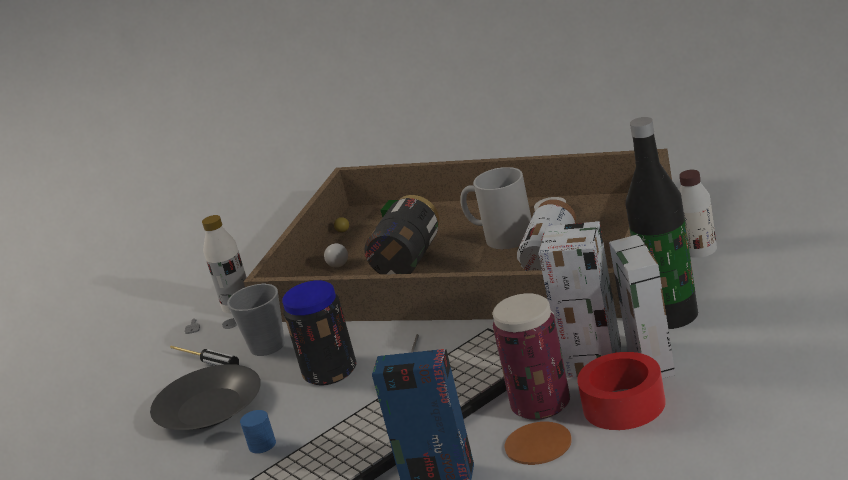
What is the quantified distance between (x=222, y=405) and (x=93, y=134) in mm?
1339

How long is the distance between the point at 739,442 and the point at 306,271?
88.9 cm

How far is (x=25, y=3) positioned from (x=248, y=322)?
2652 mm

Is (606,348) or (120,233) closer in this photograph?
(606,348)

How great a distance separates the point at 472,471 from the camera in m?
1.776

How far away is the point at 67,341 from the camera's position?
233.0cm

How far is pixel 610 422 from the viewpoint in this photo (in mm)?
1790

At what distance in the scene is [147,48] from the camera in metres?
3.712

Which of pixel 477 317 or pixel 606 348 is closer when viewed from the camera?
pixel 606 348

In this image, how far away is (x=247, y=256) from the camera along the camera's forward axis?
8.106 ft

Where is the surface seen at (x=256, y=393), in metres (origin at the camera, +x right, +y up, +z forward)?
(-0.238, -0.218, 2.015)

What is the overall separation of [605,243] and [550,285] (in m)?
0.395

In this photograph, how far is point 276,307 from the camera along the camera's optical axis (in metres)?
2.128

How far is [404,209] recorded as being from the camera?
7.509 ft

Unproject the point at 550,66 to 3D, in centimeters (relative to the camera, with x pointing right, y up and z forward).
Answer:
(26.5, 36.4, 297.3)

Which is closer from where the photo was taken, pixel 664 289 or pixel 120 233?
pixel 664 289

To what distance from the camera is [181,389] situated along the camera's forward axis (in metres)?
2.086
